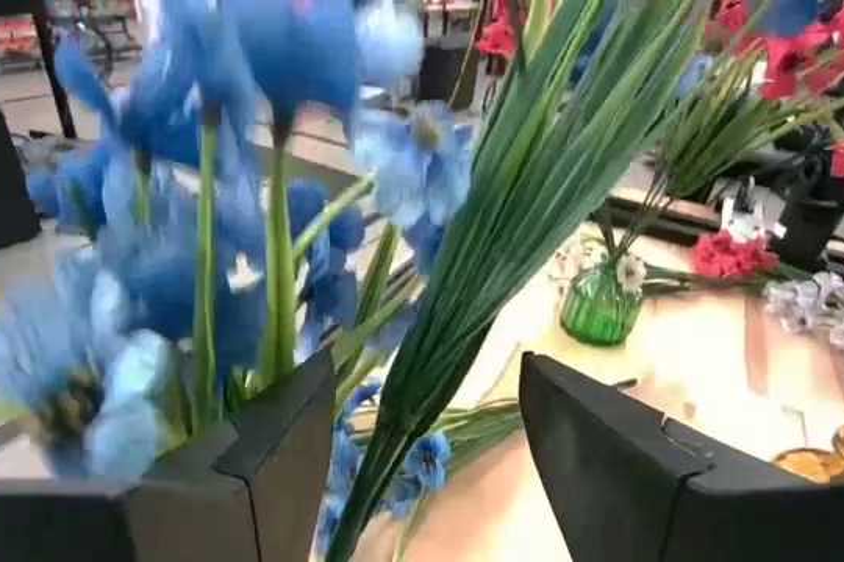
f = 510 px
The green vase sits 19 inches from the camera.
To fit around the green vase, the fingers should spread 3 inches.
